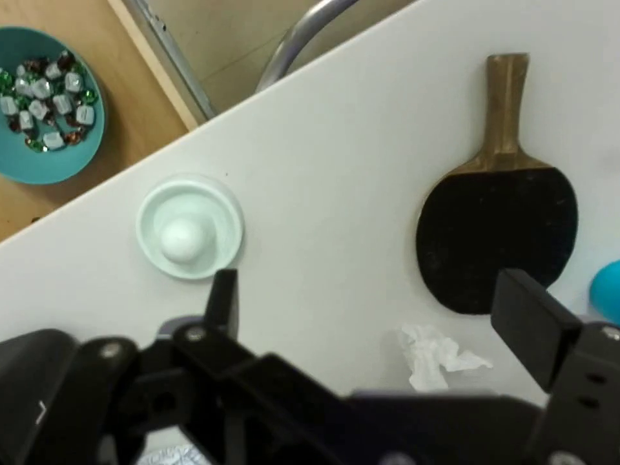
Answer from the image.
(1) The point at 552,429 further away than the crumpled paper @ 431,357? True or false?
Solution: False.
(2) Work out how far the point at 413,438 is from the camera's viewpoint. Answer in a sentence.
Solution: The point at 413,438 sits about 0.077 m away.
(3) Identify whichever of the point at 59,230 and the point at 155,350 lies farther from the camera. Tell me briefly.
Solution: The point at 59,230.
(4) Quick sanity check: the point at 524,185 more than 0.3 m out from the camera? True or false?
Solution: True.
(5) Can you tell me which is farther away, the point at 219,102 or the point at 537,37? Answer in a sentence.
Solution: The point at 219,102 lies farther out.
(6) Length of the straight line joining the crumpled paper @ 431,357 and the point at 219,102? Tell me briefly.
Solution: Best guess: 0.920 m.
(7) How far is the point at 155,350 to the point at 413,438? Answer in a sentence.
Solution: It's about 0.066 m.
